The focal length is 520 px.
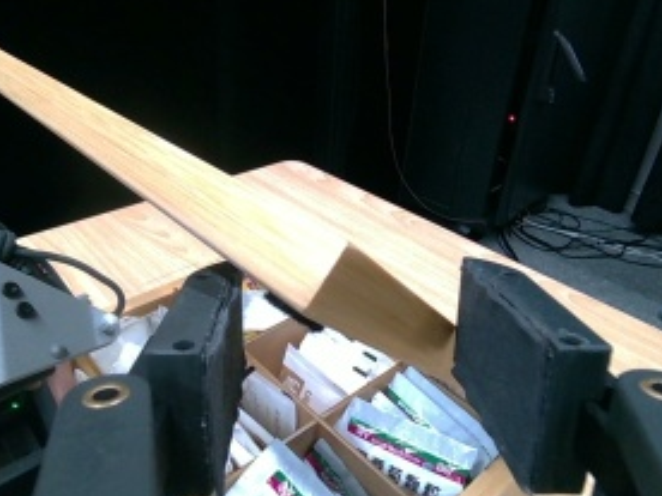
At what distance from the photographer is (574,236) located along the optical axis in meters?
2.048

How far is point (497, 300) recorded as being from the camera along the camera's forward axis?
88 millimetres

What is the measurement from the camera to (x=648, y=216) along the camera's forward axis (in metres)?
2.071

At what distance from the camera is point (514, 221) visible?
212.6 cm

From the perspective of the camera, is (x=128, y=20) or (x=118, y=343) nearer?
(x=118, y=343)

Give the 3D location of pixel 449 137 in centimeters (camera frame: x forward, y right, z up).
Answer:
(176.3, 39.2, 36.6)

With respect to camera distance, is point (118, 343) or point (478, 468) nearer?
point (478, 468)

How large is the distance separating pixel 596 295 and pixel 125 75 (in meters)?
1.538

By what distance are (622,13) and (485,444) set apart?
81.59 inches

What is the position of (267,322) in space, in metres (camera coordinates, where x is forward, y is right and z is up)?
(0.324, -0.040, -0.047)

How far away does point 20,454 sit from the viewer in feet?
0.551

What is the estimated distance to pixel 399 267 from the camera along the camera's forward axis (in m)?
0.510

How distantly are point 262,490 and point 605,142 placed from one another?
225.9cm

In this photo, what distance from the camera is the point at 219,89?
1174mm

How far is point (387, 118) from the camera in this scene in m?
1.671

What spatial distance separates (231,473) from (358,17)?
135.3cm

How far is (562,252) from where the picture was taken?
1.956 m

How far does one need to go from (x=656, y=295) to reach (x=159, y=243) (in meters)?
1.740

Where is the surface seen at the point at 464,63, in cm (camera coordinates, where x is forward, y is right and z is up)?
(163.7, 40.8, 56.9)

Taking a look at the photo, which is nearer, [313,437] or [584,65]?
[313,437]

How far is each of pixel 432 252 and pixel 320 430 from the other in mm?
319

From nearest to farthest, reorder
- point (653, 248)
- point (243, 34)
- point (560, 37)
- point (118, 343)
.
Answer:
point (118, 343) < point (243, 34) < point (560, 37) < point (653, 248)

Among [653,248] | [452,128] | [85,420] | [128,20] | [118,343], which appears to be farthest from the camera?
[653,248]
